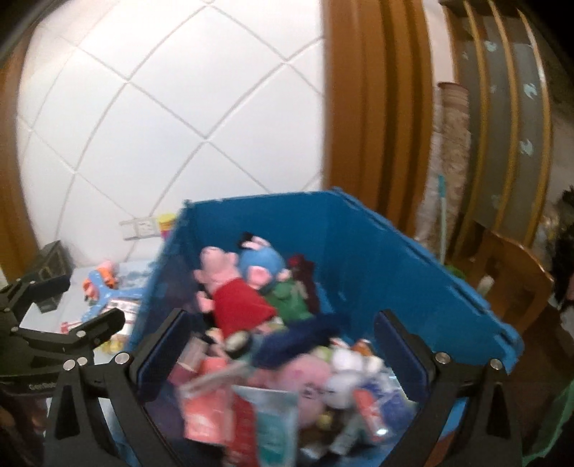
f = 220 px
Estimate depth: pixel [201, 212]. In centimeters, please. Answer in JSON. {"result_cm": 52.9}
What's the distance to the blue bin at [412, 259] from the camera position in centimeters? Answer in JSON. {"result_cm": 30.5}
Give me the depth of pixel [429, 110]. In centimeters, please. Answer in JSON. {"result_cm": 63.7}
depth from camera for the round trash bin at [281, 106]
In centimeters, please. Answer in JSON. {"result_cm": null}
